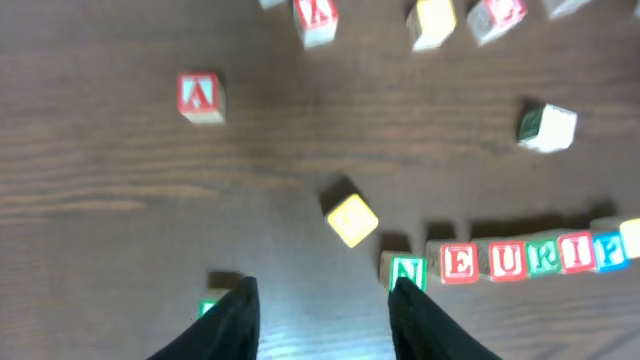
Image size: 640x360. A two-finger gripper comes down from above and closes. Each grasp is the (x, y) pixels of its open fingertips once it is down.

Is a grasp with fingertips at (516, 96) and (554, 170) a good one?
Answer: Yes

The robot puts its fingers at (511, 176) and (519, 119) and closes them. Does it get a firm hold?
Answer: No

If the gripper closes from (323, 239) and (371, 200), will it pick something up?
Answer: Yes

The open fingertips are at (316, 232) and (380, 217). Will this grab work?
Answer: Yes

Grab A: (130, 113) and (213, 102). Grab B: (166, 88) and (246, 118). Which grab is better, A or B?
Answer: B

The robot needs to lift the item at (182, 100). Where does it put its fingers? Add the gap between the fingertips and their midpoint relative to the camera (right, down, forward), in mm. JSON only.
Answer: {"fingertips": [[175, 103], [237, 102]], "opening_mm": 51, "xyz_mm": [-98, -65, 275]}

